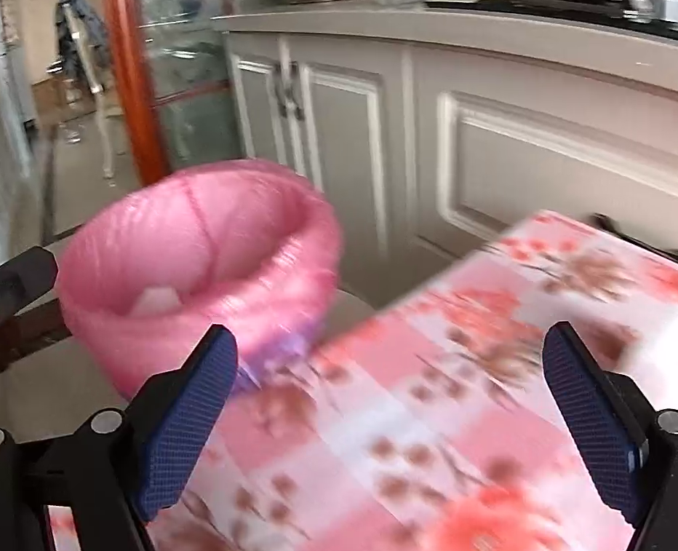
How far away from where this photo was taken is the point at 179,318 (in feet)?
0.88

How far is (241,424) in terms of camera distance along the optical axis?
0.29m

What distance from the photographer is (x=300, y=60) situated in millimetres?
822

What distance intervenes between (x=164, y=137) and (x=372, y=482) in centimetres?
133.8

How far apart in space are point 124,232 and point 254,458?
0.910 ft

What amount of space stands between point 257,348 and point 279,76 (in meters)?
0.77

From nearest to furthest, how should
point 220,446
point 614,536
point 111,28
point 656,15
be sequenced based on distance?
point 614,536, point 220,446, point 656,15, point 111,28

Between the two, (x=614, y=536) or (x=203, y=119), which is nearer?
(x=614, y=536)

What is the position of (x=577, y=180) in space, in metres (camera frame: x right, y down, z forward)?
(0.264, -0.101, 0.442)

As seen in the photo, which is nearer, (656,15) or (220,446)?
(220,446)

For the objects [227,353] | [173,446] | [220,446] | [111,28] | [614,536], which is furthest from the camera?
[111,28]

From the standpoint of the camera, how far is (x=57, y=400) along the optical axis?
107.4 centimetres

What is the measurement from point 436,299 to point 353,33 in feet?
1.52

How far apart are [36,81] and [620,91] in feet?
18.93

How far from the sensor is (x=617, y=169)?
39.4 centimetres

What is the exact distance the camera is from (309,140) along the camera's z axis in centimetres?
92.7

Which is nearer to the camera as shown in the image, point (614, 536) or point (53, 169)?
point (614, 536)

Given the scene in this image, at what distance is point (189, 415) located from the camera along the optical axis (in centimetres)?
9.3

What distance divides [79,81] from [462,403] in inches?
108.60

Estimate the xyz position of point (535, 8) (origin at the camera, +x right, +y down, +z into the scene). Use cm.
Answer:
(26.5, -36.3, 49.3)

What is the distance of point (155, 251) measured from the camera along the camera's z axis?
45.9cm

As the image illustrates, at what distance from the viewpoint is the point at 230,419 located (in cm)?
29.6

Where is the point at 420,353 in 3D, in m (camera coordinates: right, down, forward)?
(0.059, 0.058, 0.325)
